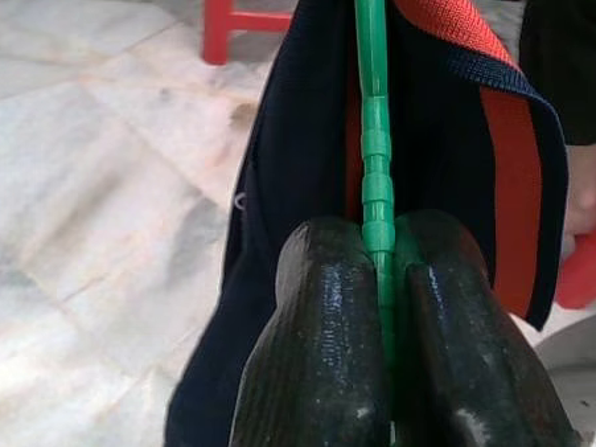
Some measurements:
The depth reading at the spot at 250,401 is 6.1 cm.
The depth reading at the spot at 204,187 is 102.7 cm.
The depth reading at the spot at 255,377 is 6.3 cm.
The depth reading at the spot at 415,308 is 6.7 cm.
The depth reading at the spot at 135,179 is 102.0 cm.
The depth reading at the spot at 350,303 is 6.5 cm.
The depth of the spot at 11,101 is 110.1 cm.
